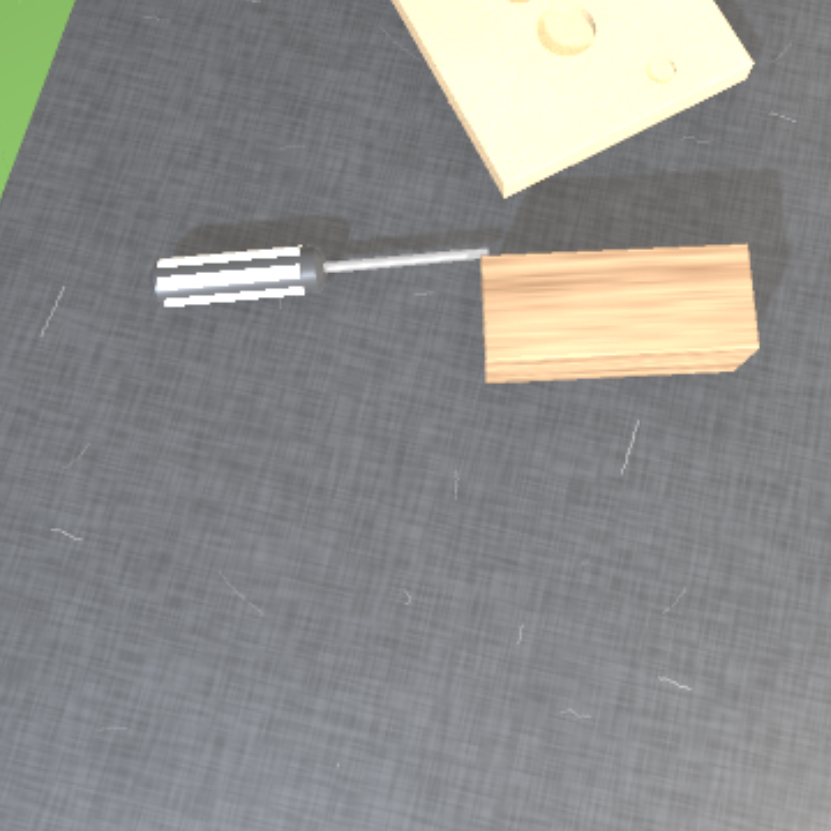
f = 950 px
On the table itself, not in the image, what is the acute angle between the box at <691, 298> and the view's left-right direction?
~2 degrees.

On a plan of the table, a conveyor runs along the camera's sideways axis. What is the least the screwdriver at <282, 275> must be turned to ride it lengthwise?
~5 degrees.

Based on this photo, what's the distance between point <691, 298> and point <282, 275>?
~18 centimeters.

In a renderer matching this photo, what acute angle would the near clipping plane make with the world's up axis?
~79 degrees.

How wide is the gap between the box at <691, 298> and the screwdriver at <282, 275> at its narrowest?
~1 centimeter.

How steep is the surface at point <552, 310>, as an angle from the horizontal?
~0 degrees.

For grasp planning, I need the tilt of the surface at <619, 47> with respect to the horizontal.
~0 degrees.

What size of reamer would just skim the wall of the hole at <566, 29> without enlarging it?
~3 centimeters.

